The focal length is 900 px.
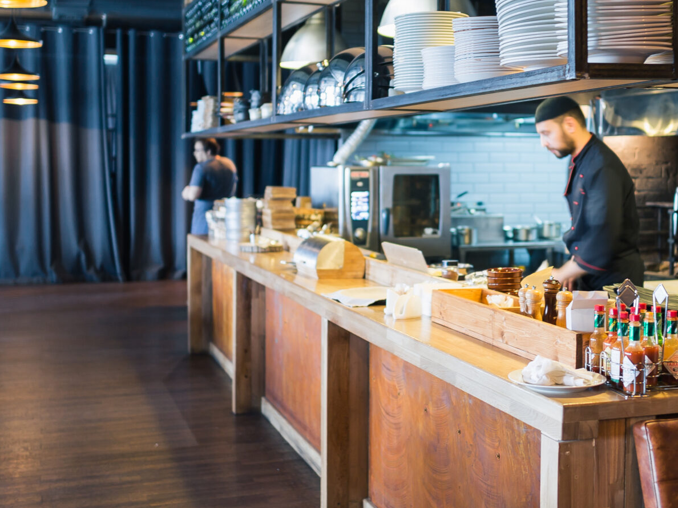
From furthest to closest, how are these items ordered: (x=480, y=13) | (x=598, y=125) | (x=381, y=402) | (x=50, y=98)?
1. (x=50, y=98)
2. (x=480, y=13)
3. (x=598, y=125)
4. (x=381, y=402)

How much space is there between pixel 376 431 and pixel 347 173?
152 inches

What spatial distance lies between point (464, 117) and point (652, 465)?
19.2 ft

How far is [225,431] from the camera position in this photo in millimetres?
5279

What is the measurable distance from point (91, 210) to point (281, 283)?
816cm

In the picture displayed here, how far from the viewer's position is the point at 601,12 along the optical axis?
2224 millimetres

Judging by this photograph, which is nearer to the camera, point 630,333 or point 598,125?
point 630,333

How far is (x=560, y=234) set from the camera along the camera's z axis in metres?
8.85

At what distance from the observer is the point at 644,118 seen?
21.1 feet

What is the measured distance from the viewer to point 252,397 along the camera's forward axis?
5646mm

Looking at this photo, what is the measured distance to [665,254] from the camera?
25.5 ft

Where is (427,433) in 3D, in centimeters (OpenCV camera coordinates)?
(31, 63, 321)

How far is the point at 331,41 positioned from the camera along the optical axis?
546 centimetres

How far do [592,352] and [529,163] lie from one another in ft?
26.0

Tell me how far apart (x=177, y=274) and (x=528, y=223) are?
5.00m

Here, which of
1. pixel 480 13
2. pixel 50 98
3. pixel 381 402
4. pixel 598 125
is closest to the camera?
pixel 381 402

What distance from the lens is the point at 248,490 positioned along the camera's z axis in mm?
4312

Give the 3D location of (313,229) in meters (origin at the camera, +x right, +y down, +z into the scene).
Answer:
(-0.17, -0.18, 6.45)

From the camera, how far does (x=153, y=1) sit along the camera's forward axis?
11.3 metres

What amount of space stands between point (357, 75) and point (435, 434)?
1.88m

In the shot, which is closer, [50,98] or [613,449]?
[613,449]

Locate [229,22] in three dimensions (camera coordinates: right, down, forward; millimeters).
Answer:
(-819, -1749, 6837)

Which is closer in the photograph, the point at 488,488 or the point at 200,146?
the point at 488,488
